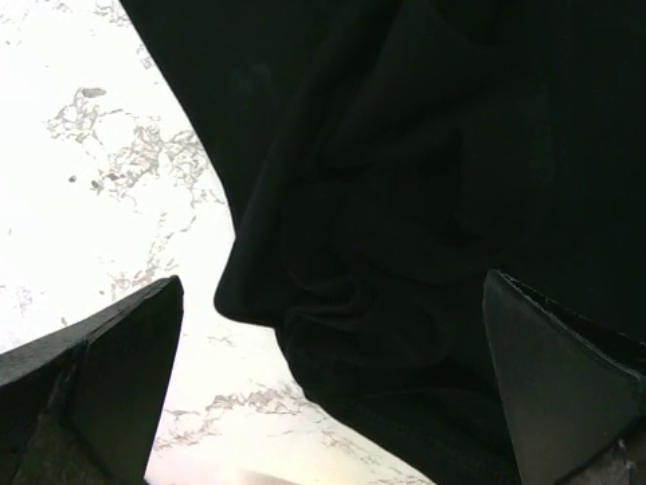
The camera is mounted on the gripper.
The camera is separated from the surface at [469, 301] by 21.0 cm.
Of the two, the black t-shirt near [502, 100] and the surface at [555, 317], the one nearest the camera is the surface at [555, 317].
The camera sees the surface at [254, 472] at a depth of 35.4 cm.
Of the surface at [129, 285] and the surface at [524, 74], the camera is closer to the surface at [524, 74].
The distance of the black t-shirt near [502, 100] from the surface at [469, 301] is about 8.3 cm.
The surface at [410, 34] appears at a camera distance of 14.3 cm.
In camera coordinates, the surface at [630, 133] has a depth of 17.1 cm.
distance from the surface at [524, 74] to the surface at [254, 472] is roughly 30.1 cm
